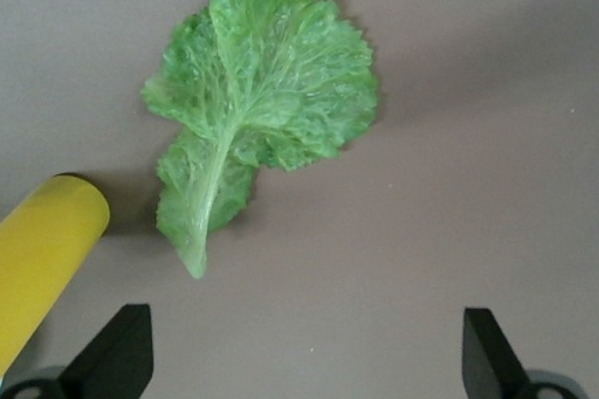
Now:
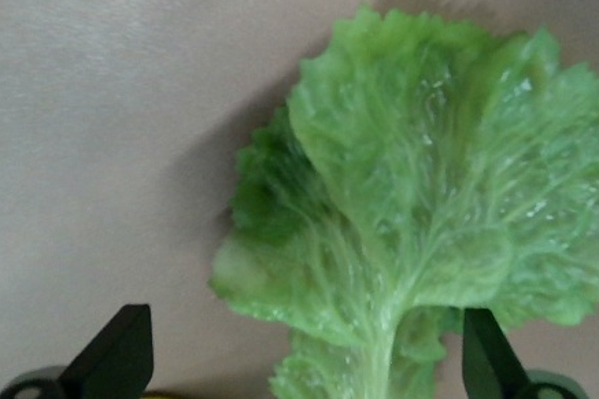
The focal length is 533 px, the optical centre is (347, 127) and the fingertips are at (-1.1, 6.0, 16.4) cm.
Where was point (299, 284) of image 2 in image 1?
[189, 104]
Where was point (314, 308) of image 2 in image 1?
[194, 114]
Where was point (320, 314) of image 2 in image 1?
[197, 118]
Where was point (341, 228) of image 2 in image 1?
[219, 79]
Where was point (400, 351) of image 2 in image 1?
[234, 152]
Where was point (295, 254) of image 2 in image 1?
[190, 90]
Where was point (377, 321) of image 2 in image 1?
[225, 129]
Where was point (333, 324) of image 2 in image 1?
[203, 125]
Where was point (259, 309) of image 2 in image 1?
[165, 109]
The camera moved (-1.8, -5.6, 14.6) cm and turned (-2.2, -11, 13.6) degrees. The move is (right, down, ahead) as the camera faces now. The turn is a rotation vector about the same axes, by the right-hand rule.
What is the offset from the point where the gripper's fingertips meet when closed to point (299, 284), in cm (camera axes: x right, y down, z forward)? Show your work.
In image 1: (189, 104)
Lens distortion: small
Without the rotation = (189, 104) rotated by (2.2, 11, -13.6) degrees = (291, 109)
Parallax in y = 109 − 284 = -175 px
Pixels from centre = 109 − 127 = -18 px
Depth = (focal length × move down − pixels from centre × move ahead) / parallax = (533 × (-5.6) − (-18) × 14.6) / (-175) = (-2984.8 − (-262.8)) / (-175) = -2722 / (-175) = 15.6 cm
Right of the camera = (x − centre x) × depth / focal length = (299 − 347) × 15.6 / 533 = -1.4 cm
Down from the camera = (y − centre y) × depth / focal length = (284 − 127) × 15.6 / 533 = 4.6 cm
From the fingertips = (right, down, depth) − fingertips = (-1.4, 4.6, 15.6) − (-1.1, 6.0, 16.4) = (-0.3, -1.4, -0.8) cm
Between the fingers? maybe
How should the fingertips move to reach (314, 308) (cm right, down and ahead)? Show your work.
In image 1: (194, 114)
Lens distortion: small
Without the rotation = (194, 114) rotated by (2.2, 11, -13.6) degrees = (298, 118)
Parallax in y = 118 − 308 = -190 px
Pixels from centre = 118 − 127 = -9 px
Depth = (focal length × move down − pixels from centre × move ahead) / parallax = (533 × (-5.6) − (-9) × 14.6) / (-190) = (-2984.8 − (-131.4)) / (-190) = -2853.4 / (-190) = 15.0 cm
Right of the camera = (x − centre x) × depth / focal length = (314 − 347) × 15.0 / 533 = -0.9 cm
Down from the camera = (y − centre y) × depth / focal length = (308 − 127) × 15.0 / 533 = 5.1 cm
From the fingertips = (right, down, depth) − fingertips = (-0.9, 5.1, 15.0) − (-1.1, 6.0, 16.4) = (0.2, -0.9, -1.4) cm
Between the fingers? yes
